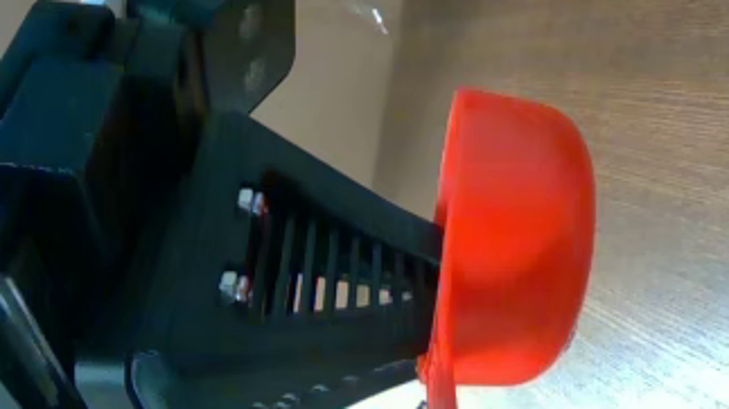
Which of the spot at pixel (605, 346) and the spot at pixel (192, 206) is at the front, depth-wise?
A. the spot at pixel (192, 206)
B. the spot at pixel (605, 346)
A
Which would the camera see as farther away: the spot at pixel (312, 229) or the spot at pixel (80, 301)?
A. the spot at pixel (80, 301)
B. the spot at pixel (312, 229)
B
Does the spot at pixel (522, 7) appear deeper in the image than the spot at pixel (443, 53)?
A. Yes
B. No
B
Is the spot at pixel (296, 380) less than 110 mm from the camera?
A. Yes
B. No
B
